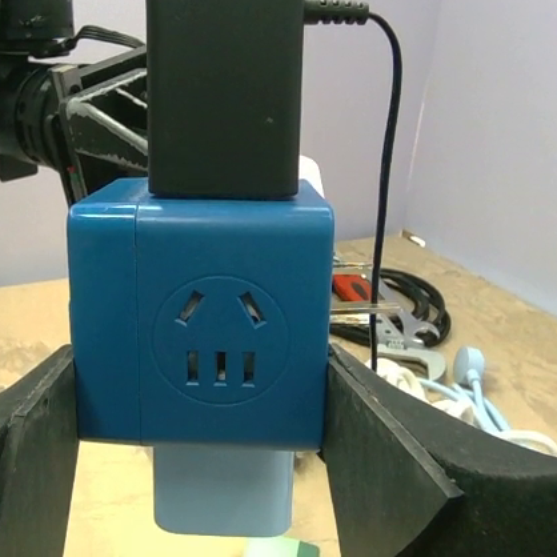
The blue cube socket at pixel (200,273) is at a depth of 4 inches.
